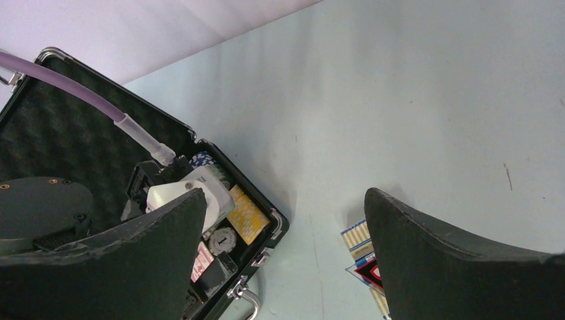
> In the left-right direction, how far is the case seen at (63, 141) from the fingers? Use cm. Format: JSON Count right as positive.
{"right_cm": -28.5}
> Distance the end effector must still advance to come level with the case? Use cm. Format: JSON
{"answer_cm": 17.0}
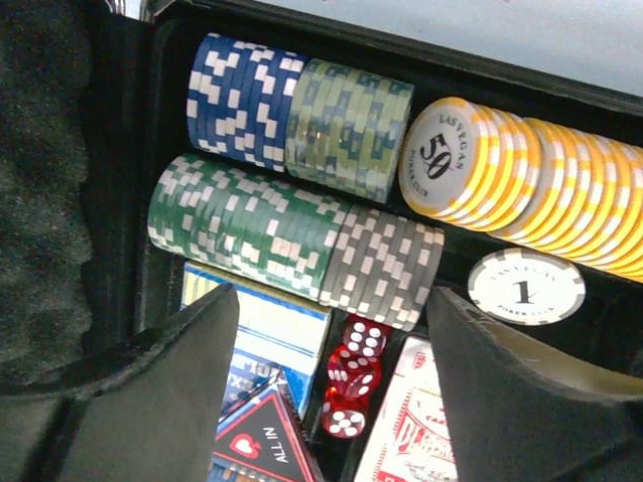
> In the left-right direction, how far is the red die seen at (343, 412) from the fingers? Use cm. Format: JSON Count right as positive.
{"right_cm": 0.6}
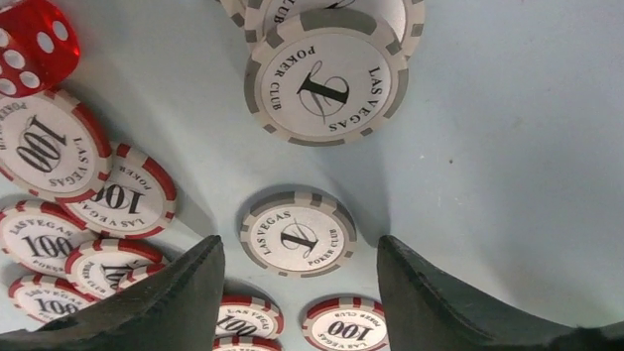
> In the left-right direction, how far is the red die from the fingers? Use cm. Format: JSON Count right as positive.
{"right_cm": -6.0}
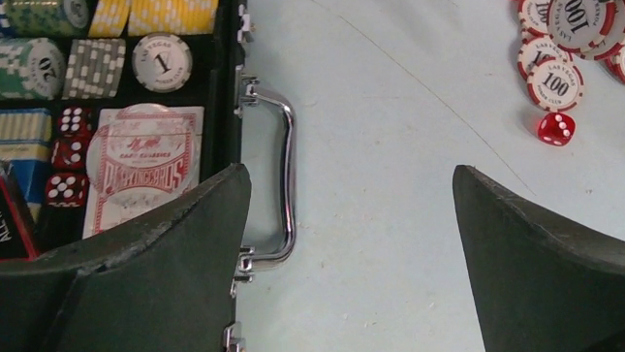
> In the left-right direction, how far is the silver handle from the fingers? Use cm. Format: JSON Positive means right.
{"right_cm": -5.9}
